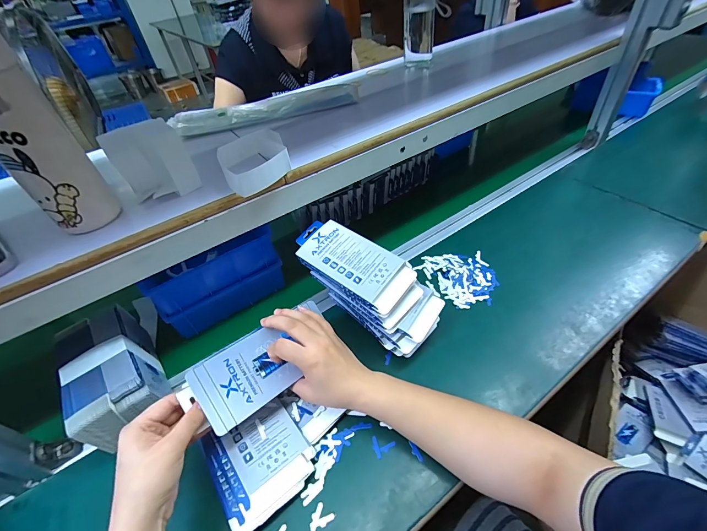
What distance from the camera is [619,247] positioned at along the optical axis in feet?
1.902

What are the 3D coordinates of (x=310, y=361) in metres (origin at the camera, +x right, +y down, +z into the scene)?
(-0.049, 0.110, 0.373)

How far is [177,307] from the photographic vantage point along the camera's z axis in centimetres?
48.3

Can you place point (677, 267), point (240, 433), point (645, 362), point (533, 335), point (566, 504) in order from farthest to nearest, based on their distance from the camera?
point (645, 362) → point (677, 267) → point (533, 335) → point (240, 433) → point (566, 504)

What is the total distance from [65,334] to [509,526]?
0.649 m

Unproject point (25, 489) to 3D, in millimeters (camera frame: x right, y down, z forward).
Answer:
(-395, 270, 393)

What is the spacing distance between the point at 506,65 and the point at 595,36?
21.5 centimetres

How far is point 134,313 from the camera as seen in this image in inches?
21.97

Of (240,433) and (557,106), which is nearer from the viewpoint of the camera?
(240,433)

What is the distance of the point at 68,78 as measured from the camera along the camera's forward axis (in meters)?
0.915

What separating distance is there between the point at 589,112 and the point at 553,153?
0.379 feet

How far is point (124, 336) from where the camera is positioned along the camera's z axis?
43.6 cm

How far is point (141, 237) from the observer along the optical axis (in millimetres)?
356

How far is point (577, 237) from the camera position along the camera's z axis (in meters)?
0.618

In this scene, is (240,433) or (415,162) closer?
(240,433)

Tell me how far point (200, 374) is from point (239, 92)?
839mm

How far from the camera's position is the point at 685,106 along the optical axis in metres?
0.886

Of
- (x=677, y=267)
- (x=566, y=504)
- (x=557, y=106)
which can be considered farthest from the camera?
(x=557, y=106)

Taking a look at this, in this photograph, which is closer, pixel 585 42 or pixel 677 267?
pixel 677 267

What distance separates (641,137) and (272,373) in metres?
1.228

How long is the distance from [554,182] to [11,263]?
916 mm

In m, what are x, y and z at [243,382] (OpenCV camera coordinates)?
(-0.125, 0.134, 0.373)

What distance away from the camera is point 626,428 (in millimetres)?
763
